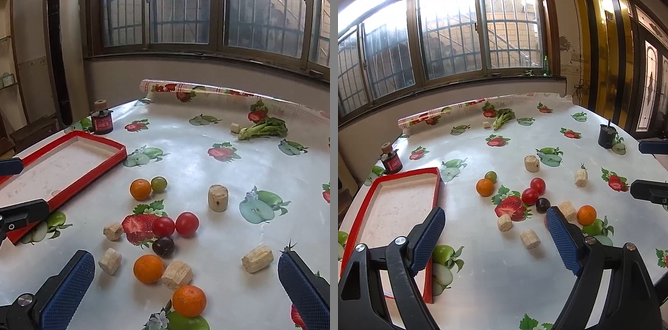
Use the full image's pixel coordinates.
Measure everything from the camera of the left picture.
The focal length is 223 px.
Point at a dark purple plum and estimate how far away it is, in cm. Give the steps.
Position in the image: (163, 247)
Endpoints: (152, 247), (175, 247)
Apparent size = 175 - 152 = 23 px
Physical size ≈ 3.0 cm
Depth = focal length × physical size / apparent size = 223 × 3.0 / 23 = 29.1 cm
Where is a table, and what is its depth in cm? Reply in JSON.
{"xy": [252, 164], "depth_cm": 45.5}
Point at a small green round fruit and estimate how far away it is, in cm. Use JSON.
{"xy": [158, 184], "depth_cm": 37.1}
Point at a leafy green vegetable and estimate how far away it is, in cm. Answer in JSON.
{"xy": [264, 128], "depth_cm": 54.9}
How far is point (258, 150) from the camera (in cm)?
50.0
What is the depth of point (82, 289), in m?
0.092
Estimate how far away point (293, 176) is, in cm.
42.4
